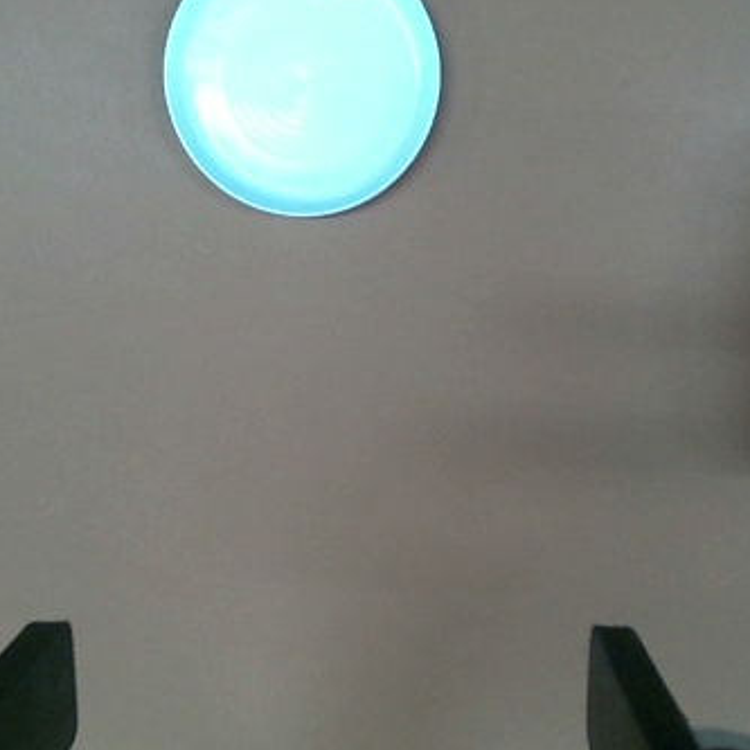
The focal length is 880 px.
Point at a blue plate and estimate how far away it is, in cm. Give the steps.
Pixel: (300, 59)
Opposite edges: (165, 73), (440, 73)
Apparent size = 440 - 165 = 275 px
True size ≈ 18.4 cm
Depth = focal length × true size / apparent size = 880 × 18.4 / 275 = 58.9 cm
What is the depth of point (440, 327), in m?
0.630
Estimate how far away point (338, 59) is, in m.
0.592
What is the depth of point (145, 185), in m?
0.612
